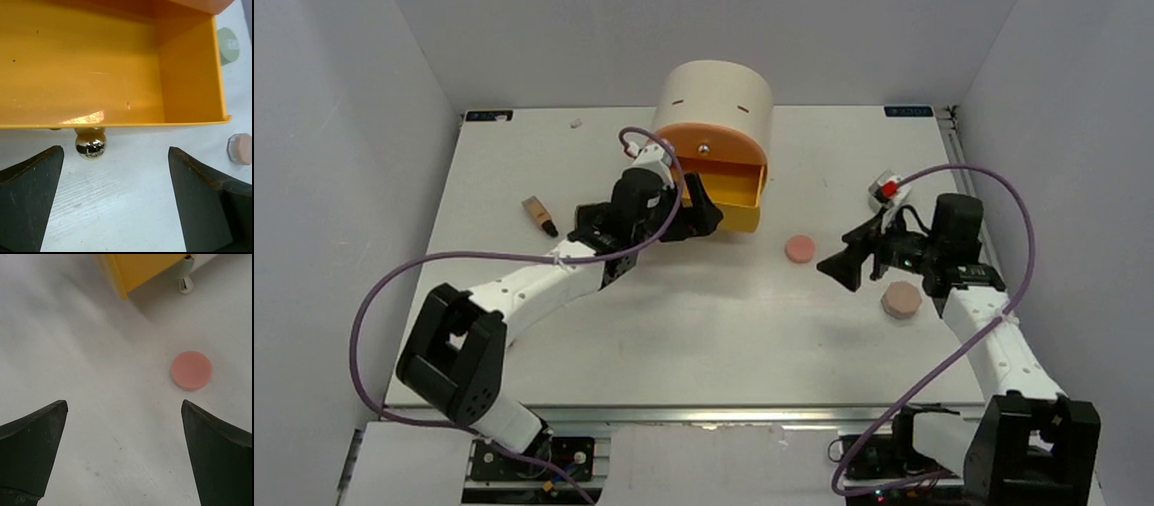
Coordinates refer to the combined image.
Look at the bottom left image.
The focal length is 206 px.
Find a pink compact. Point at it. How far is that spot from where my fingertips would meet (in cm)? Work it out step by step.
Where the fingertips would meet: at (123, 406), depth ≈ 14.9 cm
Pink compact: at (191, 369), depth ≈ 28.5 cm
Forward = object depth − fingertip depth = 28.5 − 14.9 = 13.6 cm
Right of the fingertips ≈ 8.8 cm
Down from the fingertips ≈ -3.5 cm
Distance = √(forward² + right² + down²) = √(13.6² + 8.8² + (-3.5)²) = 16.6 cm
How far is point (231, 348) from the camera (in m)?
0.297
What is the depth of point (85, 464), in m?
0.293
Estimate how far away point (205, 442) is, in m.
0.104
